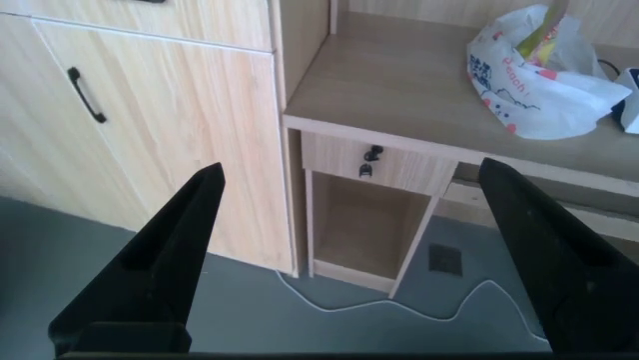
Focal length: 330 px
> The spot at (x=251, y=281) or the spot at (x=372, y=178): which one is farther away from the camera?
It would be the spot at (x=251, y=281).
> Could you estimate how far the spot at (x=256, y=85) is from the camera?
Its depth is about 510 mm.
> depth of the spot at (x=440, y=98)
579 mm.
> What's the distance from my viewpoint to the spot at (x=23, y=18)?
It's roughly 526 mm from the lens.
